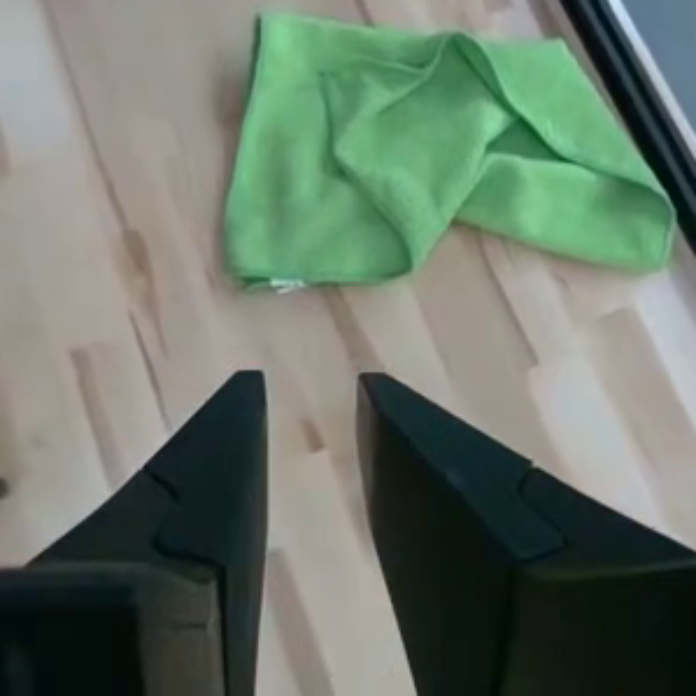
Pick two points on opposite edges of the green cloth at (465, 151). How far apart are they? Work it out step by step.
True span ≈ 26.2 cm
Edges: (238, 151), (636, 151)
Span in the image = 636 − 238 = 398 px
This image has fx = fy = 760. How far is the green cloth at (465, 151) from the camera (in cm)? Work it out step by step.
Depth = focal length × true span ÷ span in the image = 760 × 26.2 ÷ 398 = 50.0 cm
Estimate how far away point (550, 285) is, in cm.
49.0
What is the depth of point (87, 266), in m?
0.496
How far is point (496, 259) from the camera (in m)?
0.495
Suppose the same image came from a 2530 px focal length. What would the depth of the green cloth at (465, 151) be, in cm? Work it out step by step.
Depth = focal length × true span ÷ span in the image = 2530 × 26.2 ÷ 398 = 166.5 cm
